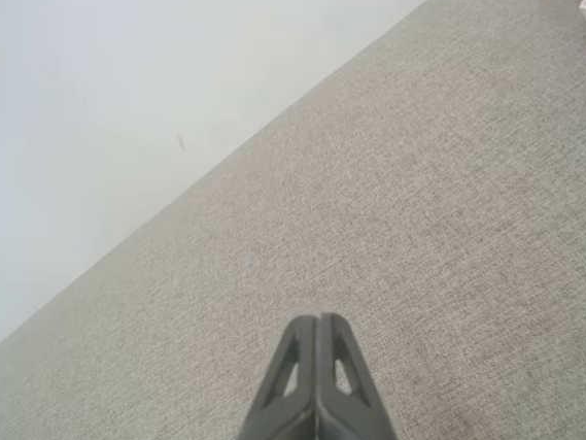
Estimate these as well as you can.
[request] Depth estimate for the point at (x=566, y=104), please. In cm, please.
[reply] 20.5cm.
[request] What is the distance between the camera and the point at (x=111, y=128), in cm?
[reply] 60.6cm.
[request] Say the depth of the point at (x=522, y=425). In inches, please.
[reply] 5.1in.
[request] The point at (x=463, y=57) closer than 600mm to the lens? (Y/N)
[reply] Y.
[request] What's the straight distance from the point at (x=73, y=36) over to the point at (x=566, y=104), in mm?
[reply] 506mm.
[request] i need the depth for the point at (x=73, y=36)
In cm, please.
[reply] 56.6cm.
